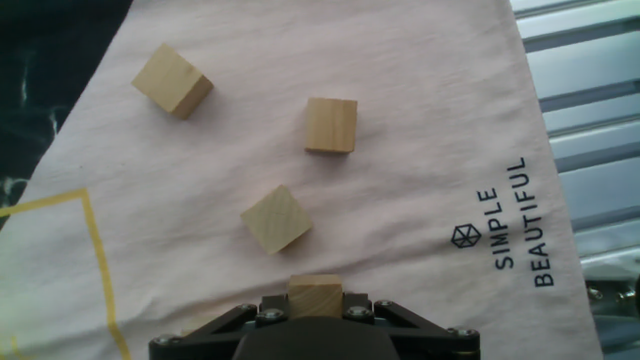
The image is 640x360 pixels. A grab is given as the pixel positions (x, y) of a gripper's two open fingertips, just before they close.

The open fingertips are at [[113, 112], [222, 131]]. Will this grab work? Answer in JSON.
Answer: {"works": false, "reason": "slips"}

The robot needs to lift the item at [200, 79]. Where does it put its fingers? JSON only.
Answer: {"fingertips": [[145, 60], [212, 113]]}

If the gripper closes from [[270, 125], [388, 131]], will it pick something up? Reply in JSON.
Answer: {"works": true}

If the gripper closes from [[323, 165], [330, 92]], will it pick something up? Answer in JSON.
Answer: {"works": true}

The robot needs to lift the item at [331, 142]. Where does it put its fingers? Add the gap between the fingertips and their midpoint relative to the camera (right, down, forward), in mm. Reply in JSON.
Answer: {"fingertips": [[289, 125], [369, 133]], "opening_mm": 50, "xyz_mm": [4, -29, 282]}

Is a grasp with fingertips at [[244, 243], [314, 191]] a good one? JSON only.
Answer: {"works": true}

